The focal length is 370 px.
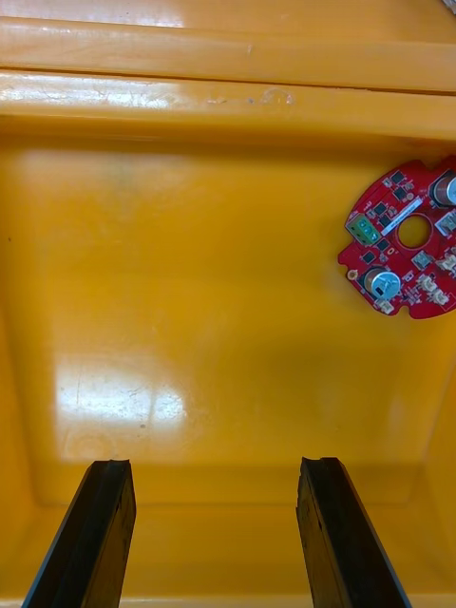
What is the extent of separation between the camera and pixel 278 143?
7.52 inches

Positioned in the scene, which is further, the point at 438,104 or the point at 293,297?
the point at 293,297

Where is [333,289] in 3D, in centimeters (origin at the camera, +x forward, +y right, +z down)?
(23.4, 7.2, -0.3)

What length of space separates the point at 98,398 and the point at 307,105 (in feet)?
0.719

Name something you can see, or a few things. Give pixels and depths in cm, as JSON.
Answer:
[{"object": "round red circuit board", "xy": [405, 241], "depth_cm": 21.9}]

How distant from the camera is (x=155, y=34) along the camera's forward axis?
0.425 feet

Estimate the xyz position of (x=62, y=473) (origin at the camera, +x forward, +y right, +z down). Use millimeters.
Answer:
(281, -119, 136)

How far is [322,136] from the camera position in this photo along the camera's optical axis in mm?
154

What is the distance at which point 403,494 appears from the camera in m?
0.298

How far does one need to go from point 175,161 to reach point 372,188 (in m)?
0.113

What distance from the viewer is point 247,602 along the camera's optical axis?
24.4cm

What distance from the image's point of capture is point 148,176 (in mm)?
207

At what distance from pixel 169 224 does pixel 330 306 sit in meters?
0.113

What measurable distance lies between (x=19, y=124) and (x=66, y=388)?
16.7cm

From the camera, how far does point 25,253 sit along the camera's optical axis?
0.723 ft

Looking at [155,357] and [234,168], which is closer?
[234,168]

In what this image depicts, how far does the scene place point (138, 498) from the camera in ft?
0.952

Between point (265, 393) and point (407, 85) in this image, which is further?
point (265, 393)
